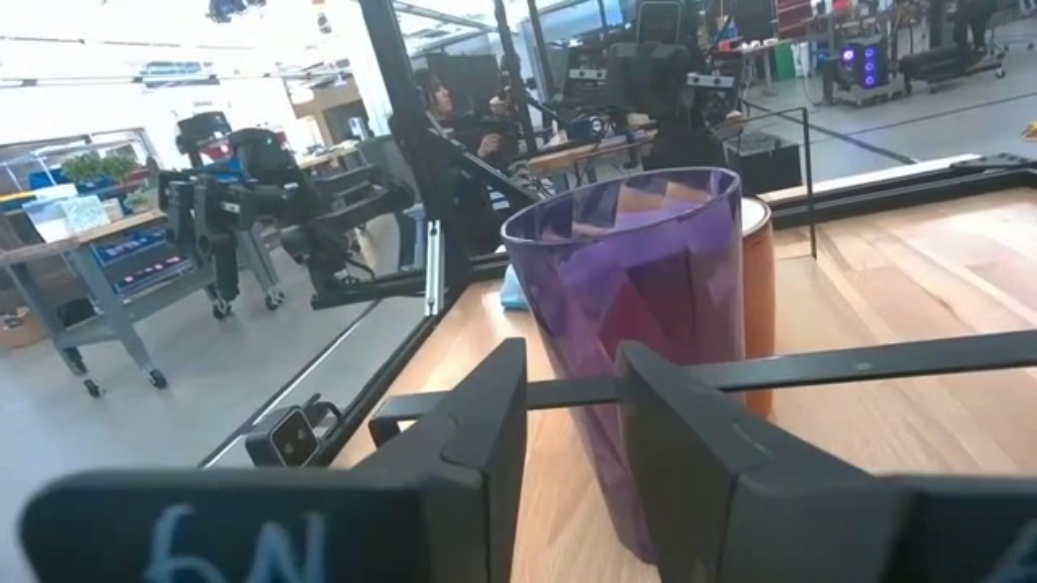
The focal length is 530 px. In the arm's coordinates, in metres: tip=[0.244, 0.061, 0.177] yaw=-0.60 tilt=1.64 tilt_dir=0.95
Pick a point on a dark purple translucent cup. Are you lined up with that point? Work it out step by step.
Dark purple translucent cup: pixel (624, 250)
Going straight down, the gripper lands: below the picture
Offset right in the picture ≈ 0.028 m
Offset up in the picture ≈ 0.081 m
Picture right, in the arm's axes = (cos(yaw), sin(yaw)) = (cos(-0.60), sin(-0.60)) = (0.825, -0.565)
Picture up, in the arm's axes = (-sin(yaw), cos(yaw)) = (0.565, 0.825)
Move = offset right × picture right + offset up × picture up = 0.028 × (0.825, -0.565) + 0.081 × (0.565, 0.825) = (0.069, 0.051) m
Target = tip + move = (0.244, 0.061) + (0.069, 0.051) = (0.313, 0.112) m
Length of the move = √(0.069² + 0.051²) = 0.086 m
Lined up (within 0.02 m)? 0.086 ≥ 0.02, so no
